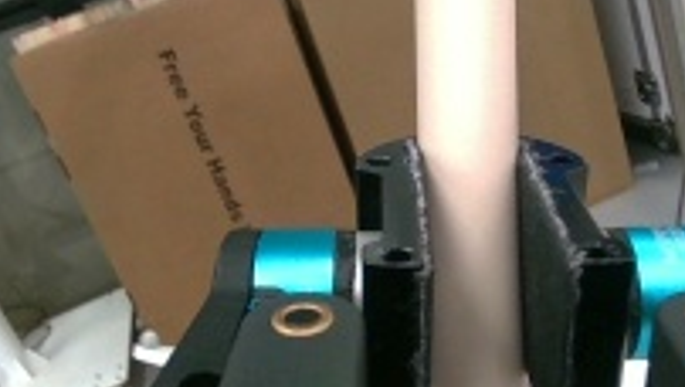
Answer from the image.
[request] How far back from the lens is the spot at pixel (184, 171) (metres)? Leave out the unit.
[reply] 1.83
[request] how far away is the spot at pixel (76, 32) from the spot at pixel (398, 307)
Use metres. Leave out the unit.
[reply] 1.77
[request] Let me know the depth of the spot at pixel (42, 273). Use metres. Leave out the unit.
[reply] 2.62
